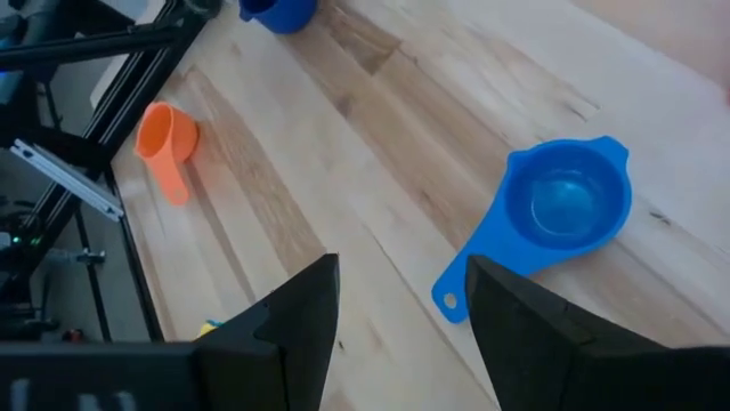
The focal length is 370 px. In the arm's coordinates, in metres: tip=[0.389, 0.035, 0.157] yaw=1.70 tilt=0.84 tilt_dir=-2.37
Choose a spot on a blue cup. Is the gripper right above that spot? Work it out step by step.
Blue cup: pixel (556, 216)
Going straight down, the gripper lands at: (524, 296)
Gap right in the image ~ 0.025 m
Gap up in the image ~ 0.048 m
Image right, in the arm's axes = (cos(yaw), sin(yaw)) = (cos(1.70), sin(1.70)) = (-0.129, 0.992)
Image up, in the arm's axes = (-sin(yaw), cos(yaw)) = (-0.992, -0.129)
Move = gap right * image right + gap up * image up = 0.025 * (-0.129, 0.992) + 0.048 * (-0.992, -0.129) = (-0.051, 0.019) m
New position = tip + move = (0.389, 0.035) + (-0.051, 0.019) = (0.338, 0.054) m
Length of the move = sqrt((-0.051)**2 + 0.019**2) = 0.054 m
Lined up (within 0.02 m)? 0.054 >= 0.02, so no
